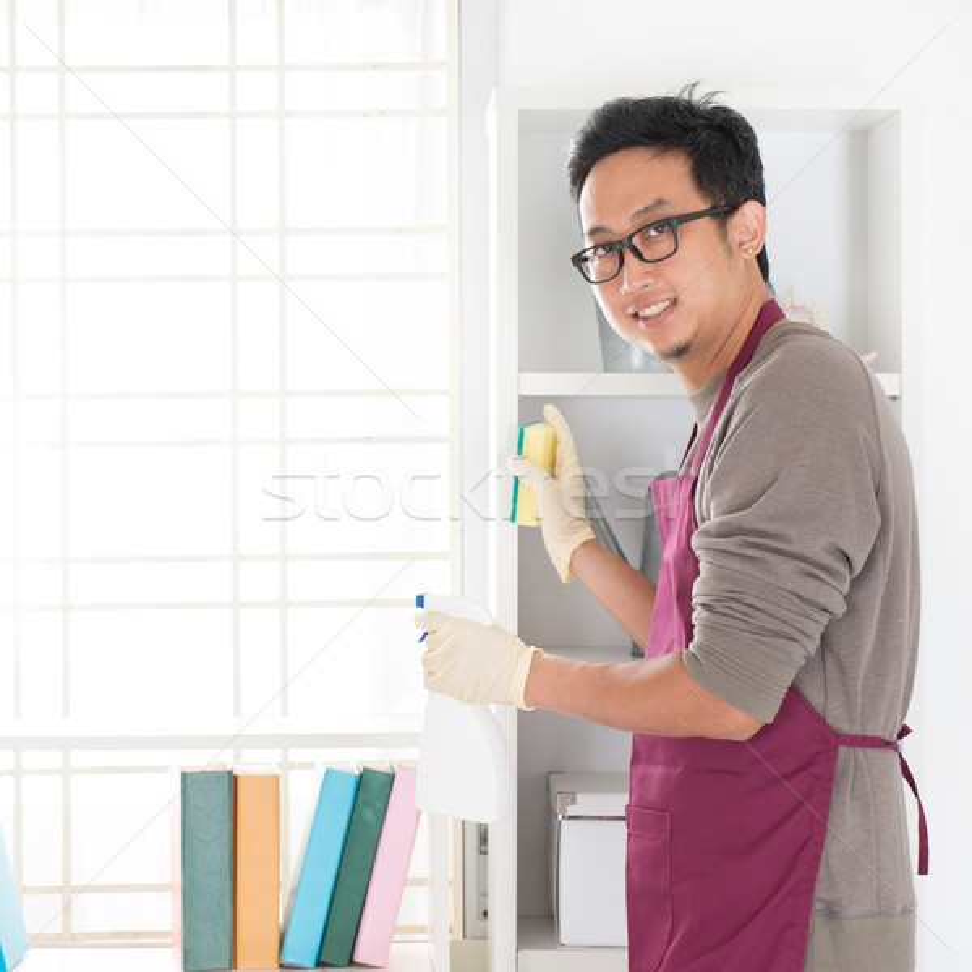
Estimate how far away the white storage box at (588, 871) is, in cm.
142.4
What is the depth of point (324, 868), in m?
1.39
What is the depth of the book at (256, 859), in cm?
138.9
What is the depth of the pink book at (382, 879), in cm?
140.1
